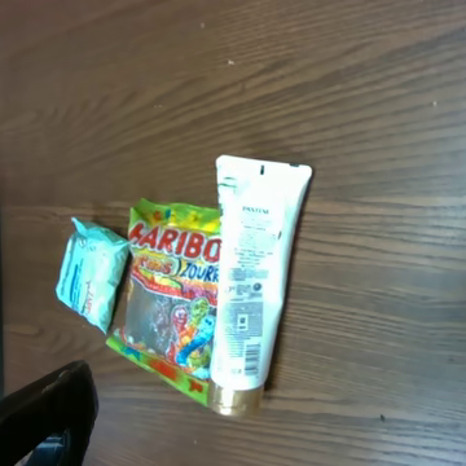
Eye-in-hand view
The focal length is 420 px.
Imagine wiping the image blank with a sideways stroke beginning at the left border. Does the teal packet at [97, 246] vanish ahead of the centre point?
Answer: yes
Hand placement for shoving the teal packet at [97, 246] away from the gripper: left or right side of it, from the camera's view?
Answer: right
